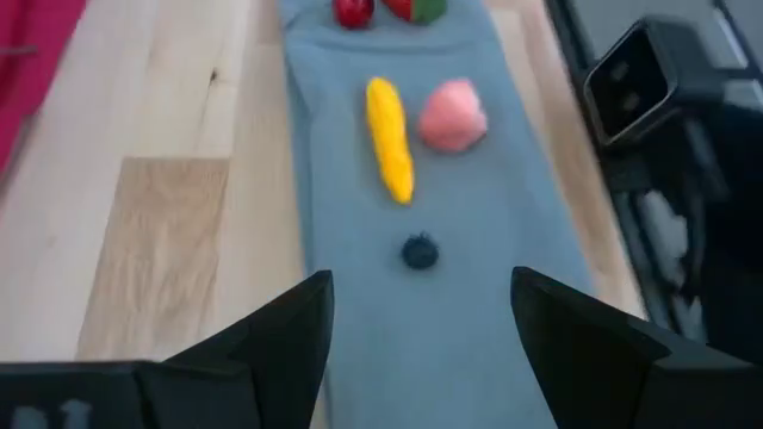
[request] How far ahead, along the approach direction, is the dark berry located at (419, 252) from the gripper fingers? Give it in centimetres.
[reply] 4.9 centimetres
